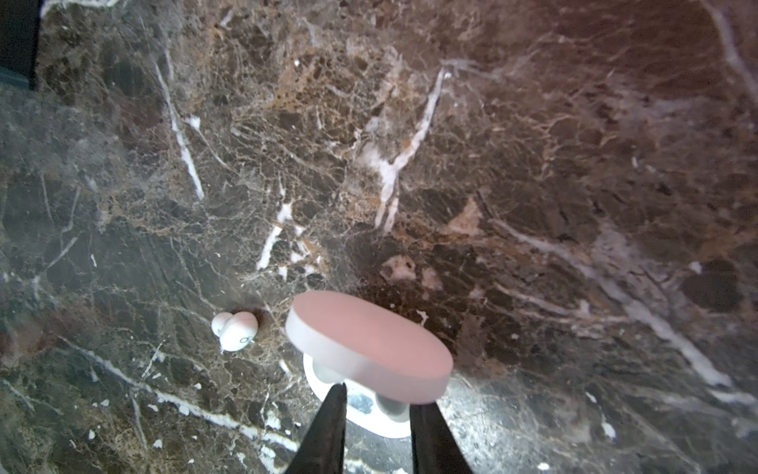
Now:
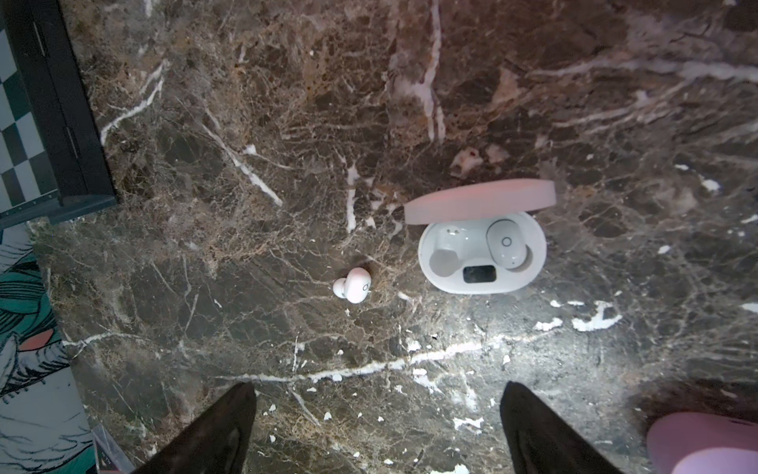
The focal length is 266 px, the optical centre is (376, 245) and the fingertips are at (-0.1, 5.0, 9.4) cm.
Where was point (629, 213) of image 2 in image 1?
[527, 413]
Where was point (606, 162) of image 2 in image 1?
[527, 351]
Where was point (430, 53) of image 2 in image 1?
[410, 140]
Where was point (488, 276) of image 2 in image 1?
[363, 406]
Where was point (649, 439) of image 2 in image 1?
out of view
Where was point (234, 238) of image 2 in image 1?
[139, 203]
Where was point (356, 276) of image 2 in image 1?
[240, 323]
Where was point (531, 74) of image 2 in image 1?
[495, 222]
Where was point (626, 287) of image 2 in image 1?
out of view
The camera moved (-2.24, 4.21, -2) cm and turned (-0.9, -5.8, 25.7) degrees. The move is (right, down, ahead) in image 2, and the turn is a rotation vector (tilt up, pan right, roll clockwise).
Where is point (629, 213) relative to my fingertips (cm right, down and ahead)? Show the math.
Match in image 1: (527, 413)
Lens distortion: small, but non-square pixels can throw off triangulation
Depth ≈ 12.4 cm
Right of the camera = (x - centre x) * depth / focal length = (629 - 376) * 12.4 / 266 = 11.8 cm
Down from the camera = (y - centre y) * depth / focal length = (213 - 245) * 12.4 / 266 = -1.5 cm
Offset = (right, down, depth) - fingertips = (11.8, -1.5, 12.4) - (-0.1, 5.0, 9.4) = (11.9, -6.5, 3.0) cm
Between the fingers? no
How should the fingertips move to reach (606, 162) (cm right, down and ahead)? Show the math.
Match in image 1: (527, 351)
Lens distortion: small, but non-square pixels can throw off triangulation
Depth ≈ 12.3 cm
Right of the camera ≈ 10.7 cm
Down from the camera ≈ -3.6 cm
Offset = (right, down, depth) - fingertips = (10.7, -3.6, 12.3) - (-0.1, 5.0, 9.4) = (10.8, -8.6, 2.9) cm
Between the fingers? no
